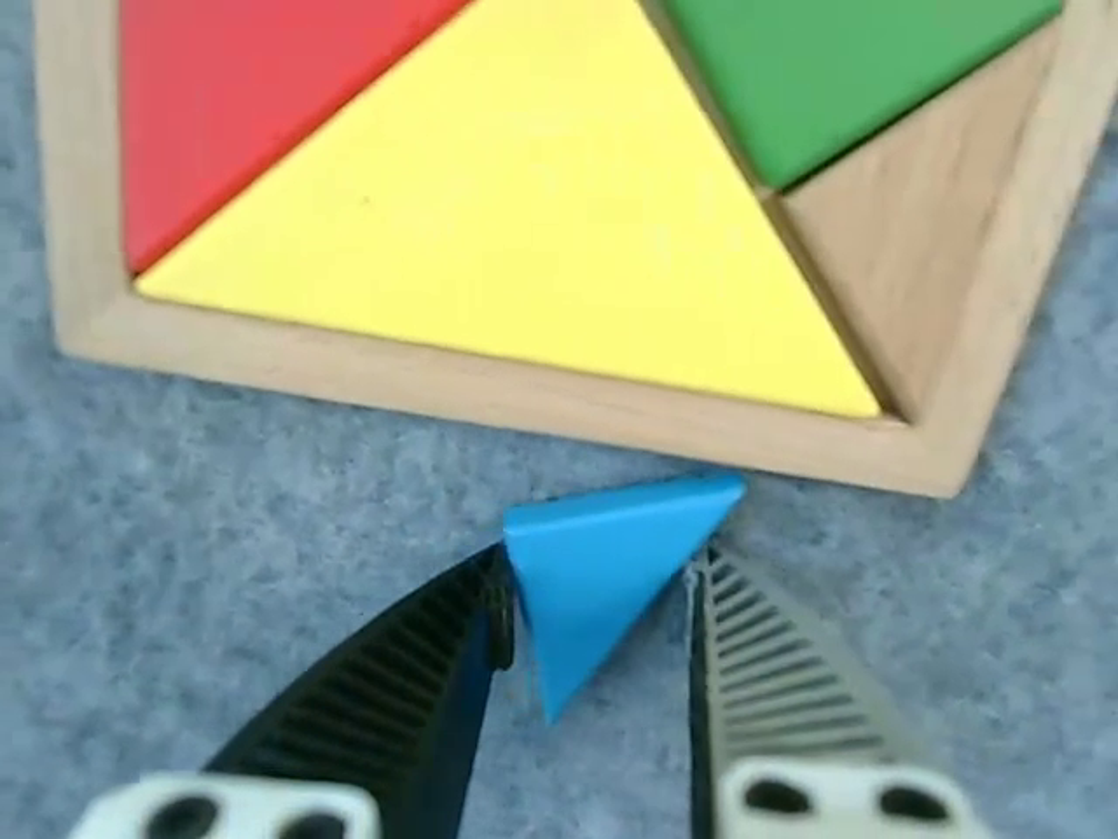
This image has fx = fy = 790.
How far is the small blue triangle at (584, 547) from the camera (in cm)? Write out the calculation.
Real size ≈ 2.2 cm
Edge pixels: (532, 503), (651, 604)
Size in the image = √((651 − 532)² + (604 − 503)²) = 156 px
Depth = focal length × real size / size in the image = 790 × 2.2 / 156 = 11.1 cm
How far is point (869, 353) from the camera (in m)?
0.09
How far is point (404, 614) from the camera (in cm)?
10.2
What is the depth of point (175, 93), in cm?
8.1
